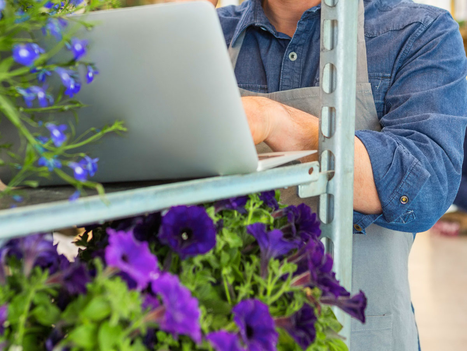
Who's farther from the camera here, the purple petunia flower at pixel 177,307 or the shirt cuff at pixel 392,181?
shirt cuff
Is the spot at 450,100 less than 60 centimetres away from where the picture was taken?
No
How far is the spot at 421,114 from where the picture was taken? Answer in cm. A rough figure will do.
101
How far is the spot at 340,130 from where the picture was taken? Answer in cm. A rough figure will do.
80
